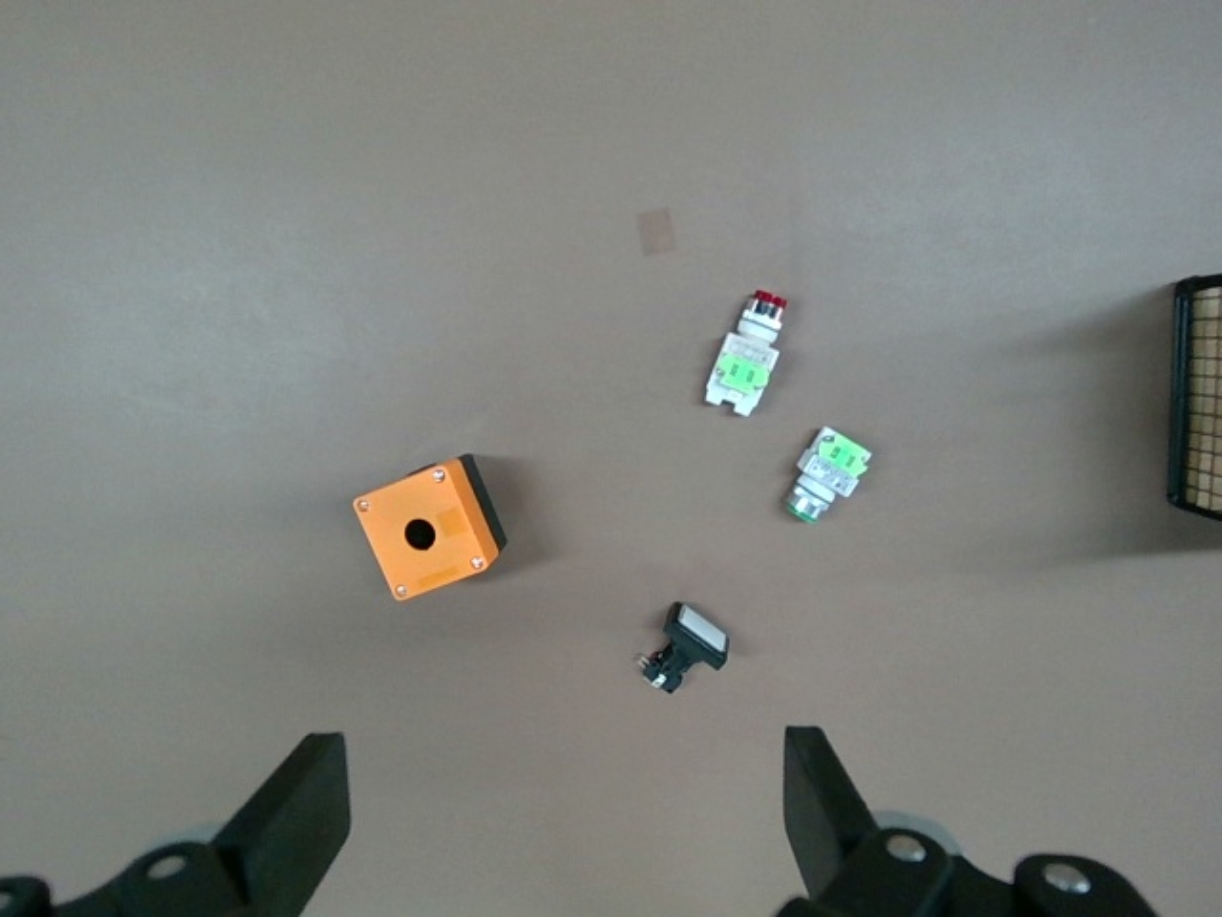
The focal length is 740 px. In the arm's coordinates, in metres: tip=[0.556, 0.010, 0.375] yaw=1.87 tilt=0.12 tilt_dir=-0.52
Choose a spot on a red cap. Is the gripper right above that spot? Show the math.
Red cap: pixel (766, 308)
Spot straight below the gripper: (648, 461)
Gap right in the picture: about 0.082 m
Gap up in the picture: about 0.108 m
Picture right, in the arm's axes = (cos(yaw), sin(yaw)) = (cos(1.87), sin(1.87)) = (-0.295, 0.956)
Picture up, in the arm's axes = (-sin(yaw), cos(yaw)) = (-0.956, -0.295)
Move = gap right * picture right + gap up * picture up = 0.082 * (-0.295, 0.956) + 0.108 * (-0.956, -0.295) = (-0.127, 0.047) m
New position = tip + move = (0.556, 0.010) + (-0.127, 0.047) = (0.429, 0.057) m
Distance to move = sqrt((-0.127)^2 + 0.047^2) = 0.135 m
Lined up (within 0.02 m)? 0.135 >= 0.02, so no
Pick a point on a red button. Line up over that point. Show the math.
Red button: pixel (747, 354)
Spot straight below the gripper: (648, 461)
Gap right in the picture: about 0.070 m
Gap up in the picture: about 0.077 m
Picture right, in the arm's axes = (cos(yaw), sin(yaw)) = (cos(1.87), sin(1.87)) = (-0.295, 0.956)
Picture up, in the arm's axes = (-sin(yaw), cos(yaw)) = (-0.956, -0.295)
Move = gap right * picture right + gap up * picture up = 0.070 * (-0.295, 0.956) + 0.077 * (-0.956, -0.295) = (-0.094, 0.044) m
New position = tip + move = (0.556, 0.010) + (-0.094, 0.044) = (0.462, 0.054) m
Distance to move = sqrt((-0.094)^2 + 0.044^2) = 0.104 m
Lined up before moving (within 0.02 m)? 0.104 >= 0.02, so no
